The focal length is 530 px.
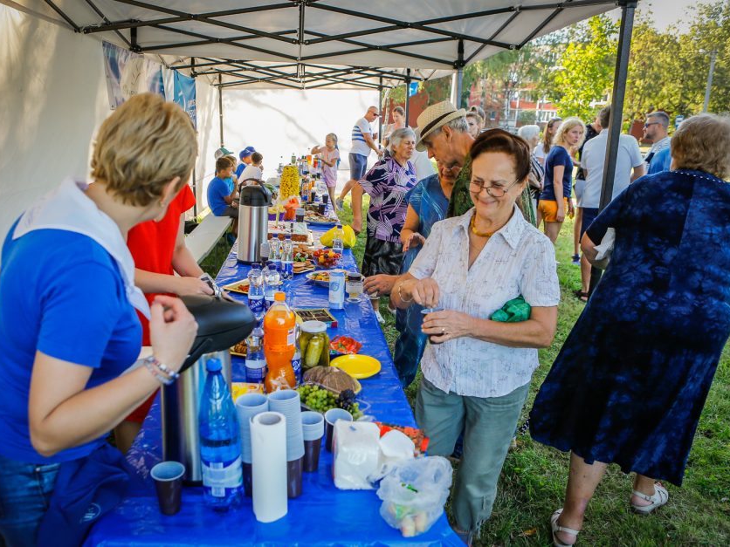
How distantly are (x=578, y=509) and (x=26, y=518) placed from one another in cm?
214

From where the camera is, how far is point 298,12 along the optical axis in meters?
5.26

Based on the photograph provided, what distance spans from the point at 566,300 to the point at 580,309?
0.29 metres

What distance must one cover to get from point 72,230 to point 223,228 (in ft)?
19.2

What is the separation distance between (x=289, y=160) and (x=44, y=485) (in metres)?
13.4

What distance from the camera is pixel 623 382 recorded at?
2177 millimetres

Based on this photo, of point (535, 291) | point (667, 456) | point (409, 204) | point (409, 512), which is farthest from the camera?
point (409, 204)

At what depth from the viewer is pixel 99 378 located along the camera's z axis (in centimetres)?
109

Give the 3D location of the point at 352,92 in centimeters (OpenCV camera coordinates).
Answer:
(-33, -467, 1363)

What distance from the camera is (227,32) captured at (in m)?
6.04

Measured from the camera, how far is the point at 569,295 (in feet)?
19.7

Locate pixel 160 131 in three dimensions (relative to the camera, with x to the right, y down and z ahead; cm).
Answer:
(-41, -29, 106)

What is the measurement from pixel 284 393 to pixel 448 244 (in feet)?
3.17

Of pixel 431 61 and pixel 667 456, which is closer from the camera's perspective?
pixel 667 456

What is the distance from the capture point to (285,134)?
13847mm

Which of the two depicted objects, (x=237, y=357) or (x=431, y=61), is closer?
(x=237, y=357)

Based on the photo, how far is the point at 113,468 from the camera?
1232 millimetres

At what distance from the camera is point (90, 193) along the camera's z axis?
112 cm

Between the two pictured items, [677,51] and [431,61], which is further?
[677,51]

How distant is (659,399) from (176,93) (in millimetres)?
8038

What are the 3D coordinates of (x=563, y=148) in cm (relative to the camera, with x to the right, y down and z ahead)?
(228, -144, 612)

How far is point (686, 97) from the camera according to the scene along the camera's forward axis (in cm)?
2124

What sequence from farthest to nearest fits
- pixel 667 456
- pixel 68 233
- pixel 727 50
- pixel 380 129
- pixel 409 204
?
pixel 727 50 → pixel 380 129 → pixel 409 204 → pixel 667 456 → pixel 68 233
